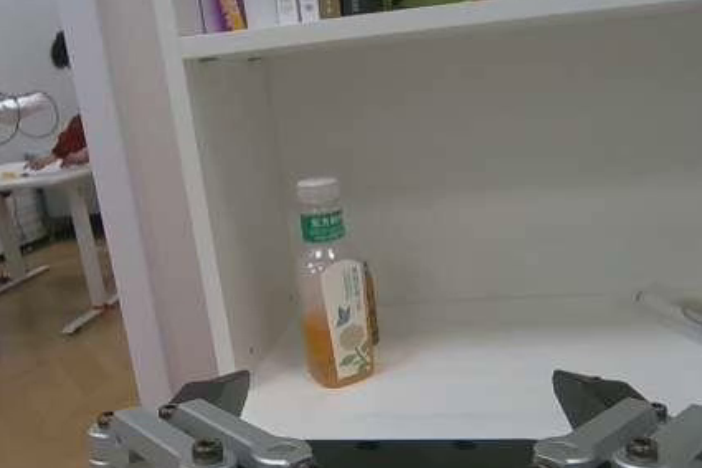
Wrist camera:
Measured from the camera, the juice bottle seen at [339, 319] is 625 millimetres away.
Tip to tip, the juice bottle seen at [339, 319] measures about 204 millimetres.
A grasp on the juice bottle seen at [339, 319] requires a jaw opening of about 67 millimetres.
